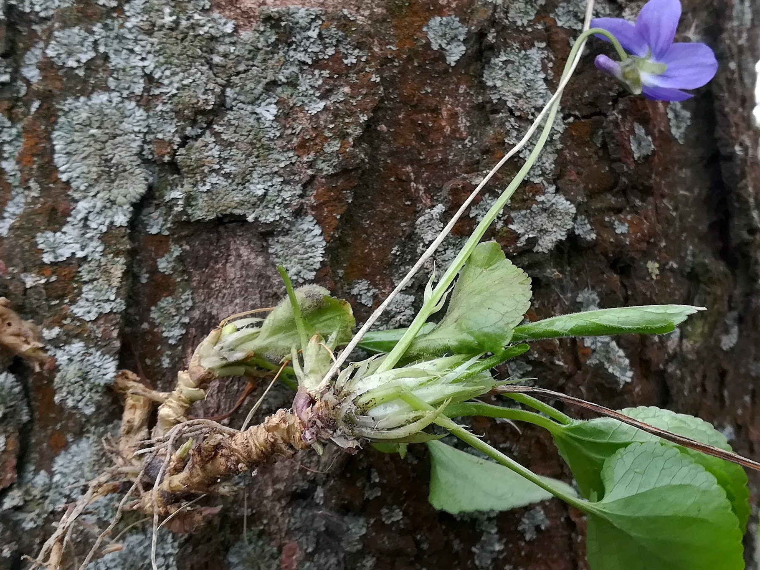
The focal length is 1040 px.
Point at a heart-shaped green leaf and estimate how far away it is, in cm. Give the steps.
Pixel: (621, 434)
Opposite edges: (553, 434), (745, 473)
Size in the image = √((745 − 553)² + (473 − 434)²) = 196 px
Real size ≈ 3.1 cm
Distance = focal length × real size / size in the image = 1040 × 3.1 / 196 = 16.4 cm
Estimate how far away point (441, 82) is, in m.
0.18
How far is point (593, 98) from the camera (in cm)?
18.9
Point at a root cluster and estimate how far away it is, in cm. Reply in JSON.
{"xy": [153, 494], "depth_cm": 15.8}
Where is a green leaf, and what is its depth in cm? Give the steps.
Pixel: (571, 325)
Opposite edges: (362, 342), (705, 308)
Size in the image = √((705 − 362)² + (342 − 308)²) = 345 px
Real size ≈ 5.1 cm
Distance = focal length × real size / size in the image = 1040 × 5.1 / 345 = 15.4 cm
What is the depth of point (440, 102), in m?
0.18
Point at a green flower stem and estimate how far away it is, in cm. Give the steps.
Pixel: (495, 207)
Opposite edges: (388, 368), (604, 29)
Size in the image = √((604 − 388)² + (368 − 29)²) = 402 px
Real size ≈ 6.1 cm
Distance = focal length × real size / size in the image = 1040 × 6.1 / 402 = 15.8 cm
